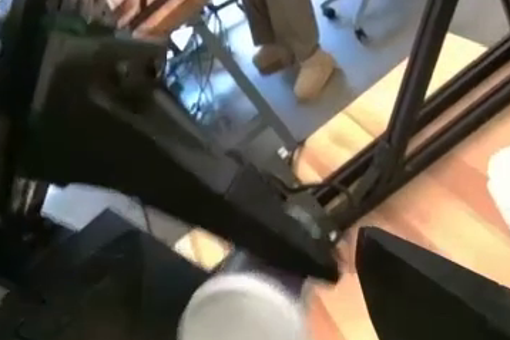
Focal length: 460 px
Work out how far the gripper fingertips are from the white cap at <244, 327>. Around 1.8 cm.
